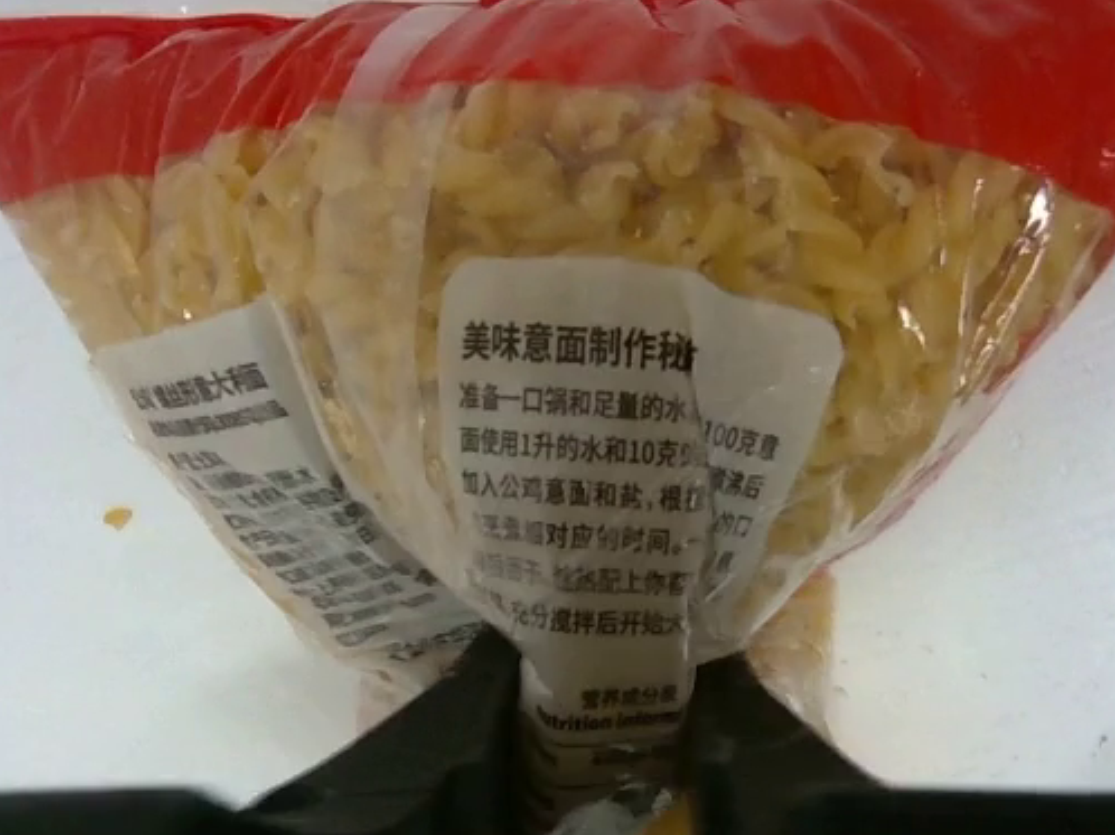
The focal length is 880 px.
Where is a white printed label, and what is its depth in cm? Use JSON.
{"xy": [209, 395], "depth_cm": 10.4}
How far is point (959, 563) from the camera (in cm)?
17.1
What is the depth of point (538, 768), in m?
0.11
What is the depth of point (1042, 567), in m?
0.17
